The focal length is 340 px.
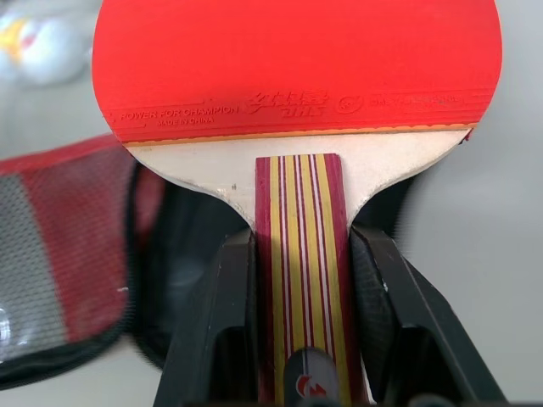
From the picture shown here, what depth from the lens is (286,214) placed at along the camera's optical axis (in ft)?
0.288

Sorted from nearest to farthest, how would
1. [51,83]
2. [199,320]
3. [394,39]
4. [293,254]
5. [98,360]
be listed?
[199,320] → [293,254] → [394,39] → [98,360] → [51,83]

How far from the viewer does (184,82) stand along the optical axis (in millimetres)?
110

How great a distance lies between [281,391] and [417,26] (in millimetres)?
115

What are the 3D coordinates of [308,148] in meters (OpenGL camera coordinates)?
(0.012, 0.017, -0.102)

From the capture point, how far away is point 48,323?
0.168 m

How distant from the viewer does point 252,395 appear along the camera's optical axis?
0.062 metres

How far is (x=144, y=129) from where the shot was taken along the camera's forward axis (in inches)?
4.27

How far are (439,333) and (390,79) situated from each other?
0.080 m

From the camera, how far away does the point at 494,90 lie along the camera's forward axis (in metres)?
0.106

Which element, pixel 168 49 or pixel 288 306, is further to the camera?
pixel 168 49

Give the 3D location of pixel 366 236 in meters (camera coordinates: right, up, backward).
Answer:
(0.023, -0.008, -0.078)

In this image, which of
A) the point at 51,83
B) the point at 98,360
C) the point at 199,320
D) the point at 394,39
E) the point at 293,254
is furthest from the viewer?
the point at 51,83

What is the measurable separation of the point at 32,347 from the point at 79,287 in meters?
0.035

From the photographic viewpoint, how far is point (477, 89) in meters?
0.106

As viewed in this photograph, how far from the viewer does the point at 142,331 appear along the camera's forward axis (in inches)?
6.15

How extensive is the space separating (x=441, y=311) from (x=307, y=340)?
2.9 centimetres

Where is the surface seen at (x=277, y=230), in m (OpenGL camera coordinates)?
(0.002, -0.007, -0.086)

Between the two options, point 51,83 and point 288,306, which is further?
point 51,83

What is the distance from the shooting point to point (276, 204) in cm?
9.0

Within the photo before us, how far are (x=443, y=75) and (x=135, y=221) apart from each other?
0.153 meters

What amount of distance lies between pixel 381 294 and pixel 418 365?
0.014 m

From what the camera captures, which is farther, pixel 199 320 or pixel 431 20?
pixel 431 20
